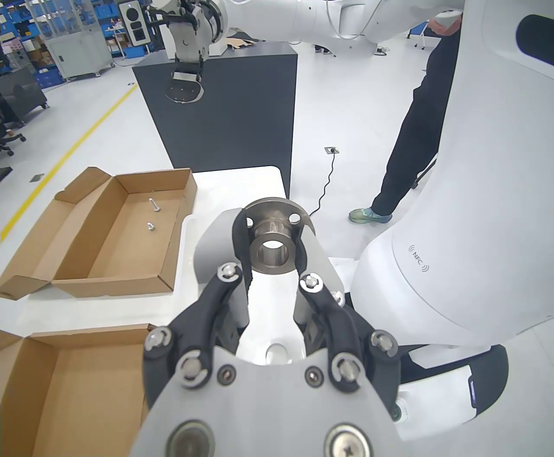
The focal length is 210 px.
Operator: Tell me the distance from the camera to point (125,443). Measure in centimeters.
Robot: 26.1
Operator: Is point (392,190) at less than 69 centimeters from the camera?
Robot: no
Operator: What's the distance to point (233,45) from the camera position? Measure in centimeters.
Robot: 95.9
Operator: Please tell me the depth of point (434,415) as seen from the camera. Measure in centimeters.
Robot: 53.6
Operator: Estimate how far from the lens point (423,371) is. Measure in centimeters.
Robot: 59.4
Operator: Camera-to-point (155,248) range? Measure in centimeters.
Robot: 47.3
